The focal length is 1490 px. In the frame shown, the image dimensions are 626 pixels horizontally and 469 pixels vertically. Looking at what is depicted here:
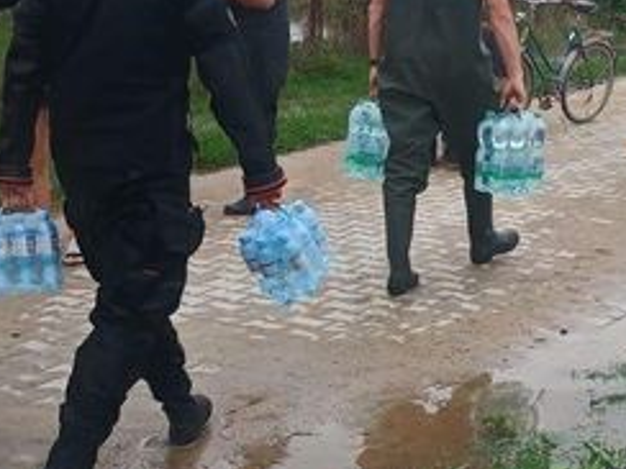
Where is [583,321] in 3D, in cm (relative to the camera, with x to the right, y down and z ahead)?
(133, 43, 729)

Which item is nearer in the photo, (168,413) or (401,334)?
(168,413)

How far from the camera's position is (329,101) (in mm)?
15332

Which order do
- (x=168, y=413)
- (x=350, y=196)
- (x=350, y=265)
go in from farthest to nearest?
(x=350, y=196) → (x=350, y=265) → (x=168, y=413)

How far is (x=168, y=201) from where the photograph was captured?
4866mm

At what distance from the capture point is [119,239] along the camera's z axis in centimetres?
487

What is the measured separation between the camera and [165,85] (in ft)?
15.9

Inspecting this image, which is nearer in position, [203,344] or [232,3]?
[203,344]

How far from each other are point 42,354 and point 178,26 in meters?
2.42

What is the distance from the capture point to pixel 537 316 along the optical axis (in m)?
7.36

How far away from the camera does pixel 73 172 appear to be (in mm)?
4846

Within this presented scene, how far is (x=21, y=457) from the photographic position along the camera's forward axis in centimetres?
552

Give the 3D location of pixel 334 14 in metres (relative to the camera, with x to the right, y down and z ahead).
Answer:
(0.27, -2.69, 18.46)

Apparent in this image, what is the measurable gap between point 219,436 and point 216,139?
6479mm

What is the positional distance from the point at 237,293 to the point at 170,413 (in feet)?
7.32

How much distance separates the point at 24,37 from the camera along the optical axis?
484cm

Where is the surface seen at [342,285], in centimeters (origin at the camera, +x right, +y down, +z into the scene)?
(16, 27, 793)

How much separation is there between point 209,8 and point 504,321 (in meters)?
3.01

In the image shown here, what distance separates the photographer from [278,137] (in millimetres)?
12633

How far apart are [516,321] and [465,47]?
139 cm

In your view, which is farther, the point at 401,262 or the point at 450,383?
the point at 401,262

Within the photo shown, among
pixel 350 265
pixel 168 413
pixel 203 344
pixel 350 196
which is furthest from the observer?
pixel 350 196

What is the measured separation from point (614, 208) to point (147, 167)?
5764mm
